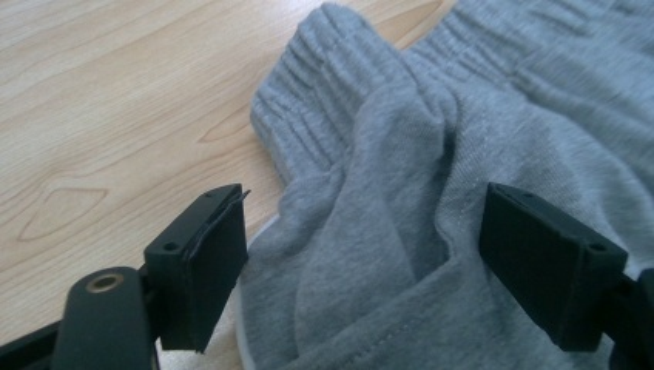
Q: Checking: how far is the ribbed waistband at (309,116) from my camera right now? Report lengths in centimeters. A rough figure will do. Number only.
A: 12
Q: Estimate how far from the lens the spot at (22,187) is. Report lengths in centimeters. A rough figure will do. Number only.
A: 12
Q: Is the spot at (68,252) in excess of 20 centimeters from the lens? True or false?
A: False
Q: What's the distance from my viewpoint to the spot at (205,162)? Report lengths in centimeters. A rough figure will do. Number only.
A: 13
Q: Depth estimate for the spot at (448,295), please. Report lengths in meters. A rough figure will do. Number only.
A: 0.09
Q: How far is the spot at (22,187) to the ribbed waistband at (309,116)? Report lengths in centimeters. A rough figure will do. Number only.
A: 11
